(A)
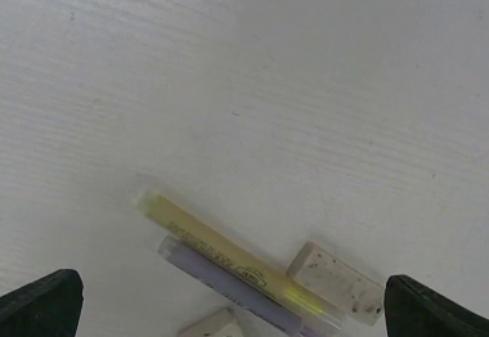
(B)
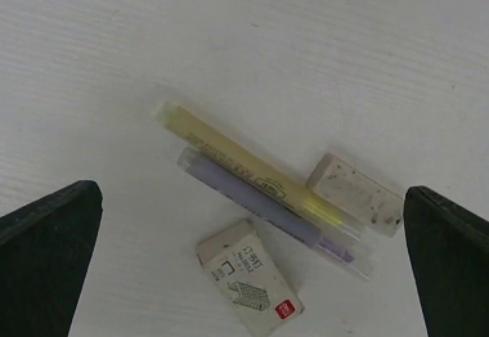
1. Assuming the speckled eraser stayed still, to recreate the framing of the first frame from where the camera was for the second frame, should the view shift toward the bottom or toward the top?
Toward the top
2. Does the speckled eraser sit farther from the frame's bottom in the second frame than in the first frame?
Yes
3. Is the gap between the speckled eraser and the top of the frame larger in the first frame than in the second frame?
Yes
